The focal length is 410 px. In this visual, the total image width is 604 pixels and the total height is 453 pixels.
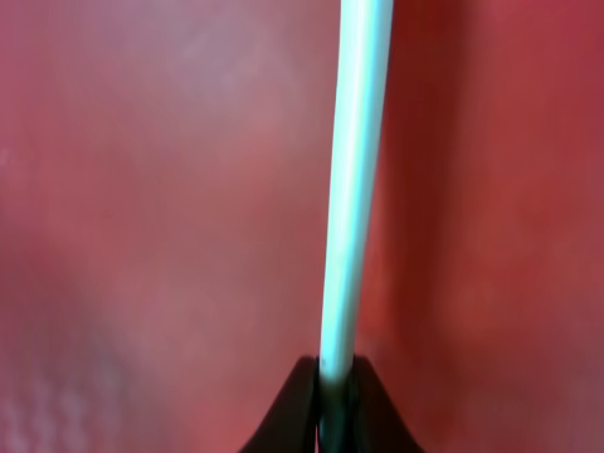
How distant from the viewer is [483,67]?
0.08 m

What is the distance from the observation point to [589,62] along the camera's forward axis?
0.07 m

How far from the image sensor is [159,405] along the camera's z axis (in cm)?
14.5

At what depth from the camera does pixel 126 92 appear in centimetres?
11.6

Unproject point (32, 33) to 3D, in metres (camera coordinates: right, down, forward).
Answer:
(-0.078, -0.056, 0.124)

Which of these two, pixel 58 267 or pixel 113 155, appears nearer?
pixel 113 155

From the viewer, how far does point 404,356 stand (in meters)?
0.10

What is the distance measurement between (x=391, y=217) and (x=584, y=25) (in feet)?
0.17

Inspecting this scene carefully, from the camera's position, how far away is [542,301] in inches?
3.44

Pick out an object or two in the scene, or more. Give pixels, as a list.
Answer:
- white spoon [351,189]

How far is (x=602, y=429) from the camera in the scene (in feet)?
0.29

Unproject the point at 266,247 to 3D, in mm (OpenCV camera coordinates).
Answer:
(-9, 6, 112)

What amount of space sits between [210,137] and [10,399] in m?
0.15

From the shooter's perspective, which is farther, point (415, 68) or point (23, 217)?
point (23, 217)

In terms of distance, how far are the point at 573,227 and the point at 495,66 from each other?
0.04 metres

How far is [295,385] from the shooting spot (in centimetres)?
7.6

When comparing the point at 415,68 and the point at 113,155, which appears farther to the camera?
the point at 113,155

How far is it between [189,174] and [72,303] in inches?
2.82
